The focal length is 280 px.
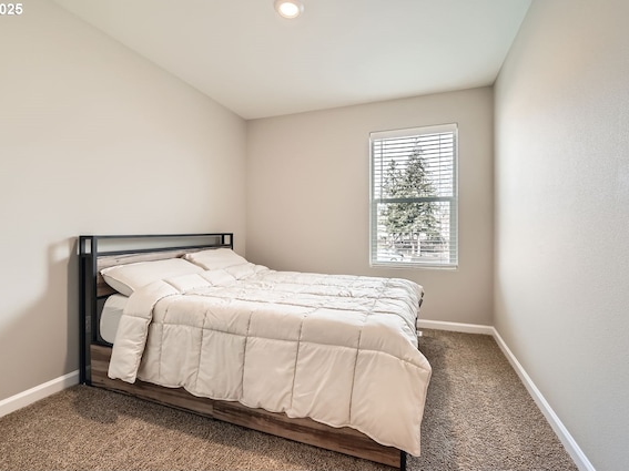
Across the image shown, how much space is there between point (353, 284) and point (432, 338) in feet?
3.85

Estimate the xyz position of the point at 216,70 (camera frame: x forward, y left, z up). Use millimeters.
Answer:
(2748, 917, 1567)

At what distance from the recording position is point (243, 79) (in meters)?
2.88

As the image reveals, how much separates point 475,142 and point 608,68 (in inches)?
77.5

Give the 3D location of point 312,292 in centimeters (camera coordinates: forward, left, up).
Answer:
(212, 1, -42)

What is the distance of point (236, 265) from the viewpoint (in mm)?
2911

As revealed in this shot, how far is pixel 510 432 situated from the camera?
151cm

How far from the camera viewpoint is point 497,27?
207 cm

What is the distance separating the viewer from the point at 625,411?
3.22ft

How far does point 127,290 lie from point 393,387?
6.07 ft

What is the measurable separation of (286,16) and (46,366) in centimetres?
286

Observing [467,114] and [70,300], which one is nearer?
[70,300]

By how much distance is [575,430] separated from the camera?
1.31 m

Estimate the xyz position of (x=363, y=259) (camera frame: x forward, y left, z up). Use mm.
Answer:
(3386, -593, -292)

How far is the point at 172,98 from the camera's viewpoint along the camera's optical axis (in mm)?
2850

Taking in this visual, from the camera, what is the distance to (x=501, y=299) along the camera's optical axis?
102 inches

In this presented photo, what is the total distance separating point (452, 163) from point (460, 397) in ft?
7.54

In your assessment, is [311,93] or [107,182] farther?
[311,93]

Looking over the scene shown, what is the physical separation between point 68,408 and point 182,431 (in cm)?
83

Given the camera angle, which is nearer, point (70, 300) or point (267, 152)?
point (70, 300)

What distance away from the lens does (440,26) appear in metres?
2.07

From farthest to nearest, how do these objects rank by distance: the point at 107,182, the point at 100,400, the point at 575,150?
1. the point at 107,182
2. the point at 100,400
3. the point at 575,150

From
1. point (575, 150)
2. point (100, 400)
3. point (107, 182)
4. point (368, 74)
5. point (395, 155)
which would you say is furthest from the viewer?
point (395, 155)
